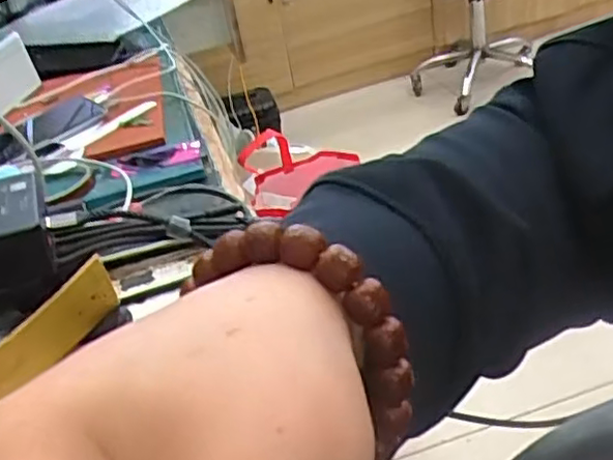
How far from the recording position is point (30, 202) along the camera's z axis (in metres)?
0.408

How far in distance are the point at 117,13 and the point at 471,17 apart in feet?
5.885

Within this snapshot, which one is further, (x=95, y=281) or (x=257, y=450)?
(x=95, y=281)

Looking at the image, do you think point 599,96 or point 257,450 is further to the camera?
point 599,96

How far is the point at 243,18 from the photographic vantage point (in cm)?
256.1

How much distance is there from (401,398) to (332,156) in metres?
1.492

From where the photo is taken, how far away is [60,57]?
1.000 meters

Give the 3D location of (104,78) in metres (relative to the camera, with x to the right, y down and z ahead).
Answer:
(-0.258, -0.194, 0.878)

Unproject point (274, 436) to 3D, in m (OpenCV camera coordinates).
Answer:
(-0.006, 0.039, 0.132)

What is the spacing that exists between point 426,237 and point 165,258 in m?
0.357

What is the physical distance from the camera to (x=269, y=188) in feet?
5.334

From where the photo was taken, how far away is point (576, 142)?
0.300m

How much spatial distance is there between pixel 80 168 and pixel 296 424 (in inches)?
23.50

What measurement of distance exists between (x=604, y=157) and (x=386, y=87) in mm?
2632

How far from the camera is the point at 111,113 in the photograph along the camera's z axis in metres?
0.807

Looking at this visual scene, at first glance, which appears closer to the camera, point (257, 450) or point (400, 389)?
point (257, 450)

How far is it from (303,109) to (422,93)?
490 millimetres

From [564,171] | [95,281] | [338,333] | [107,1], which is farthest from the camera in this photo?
[107,1]

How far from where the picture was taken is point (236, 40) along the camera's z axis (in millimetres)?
1549

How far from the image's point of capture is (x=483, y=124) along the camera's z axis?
1.072ft

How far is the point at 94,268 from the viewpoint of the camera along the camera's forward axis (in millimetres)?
429

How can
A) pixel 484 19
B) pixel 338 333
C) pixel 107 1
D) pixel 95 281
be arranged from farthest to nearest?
pixel 484 19 → pixel 107 1 → pixel 95 281 → pixel 338 333

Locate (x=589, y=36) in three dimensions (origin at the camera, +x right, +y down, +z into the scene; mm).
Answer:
(129, -88, 323)
